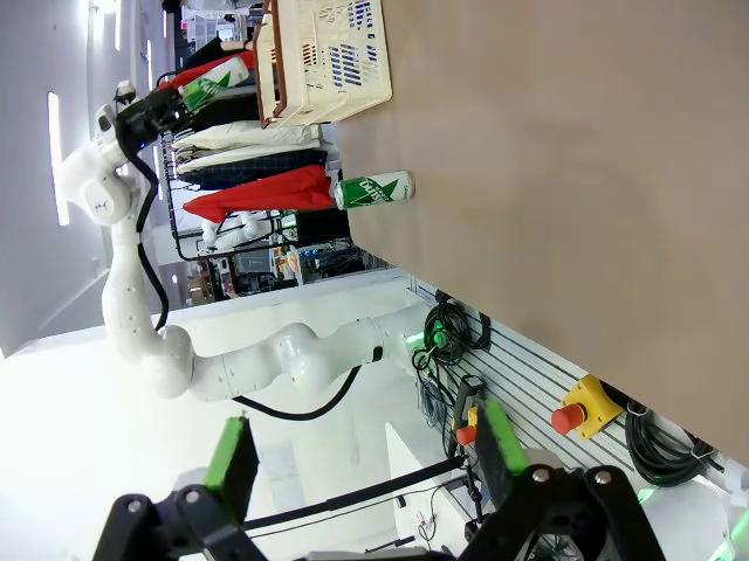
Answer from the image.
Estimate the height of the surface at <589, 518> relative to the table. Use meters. approximately 0.24 meters
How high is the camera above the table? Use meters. approximately 0.32 meters
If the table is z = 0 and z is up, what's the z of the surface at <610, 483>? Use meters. approximately 0.23 meters
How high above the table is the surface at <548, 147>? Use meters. approximately 0.00 meters
